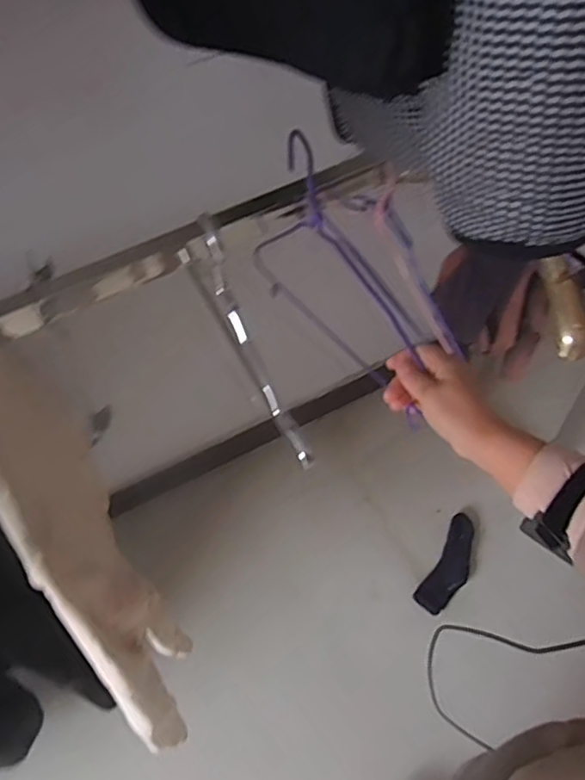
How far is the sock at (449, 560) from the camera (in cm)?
140.3
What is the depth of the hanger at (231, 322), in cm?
72.5
